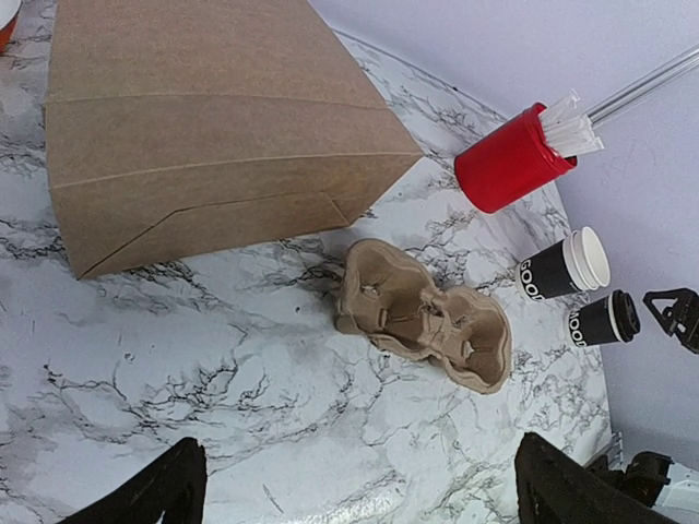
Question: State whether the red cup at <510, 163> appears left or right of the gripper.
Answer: right

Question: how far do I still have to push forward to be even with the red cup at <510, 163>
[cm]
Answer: 40.0

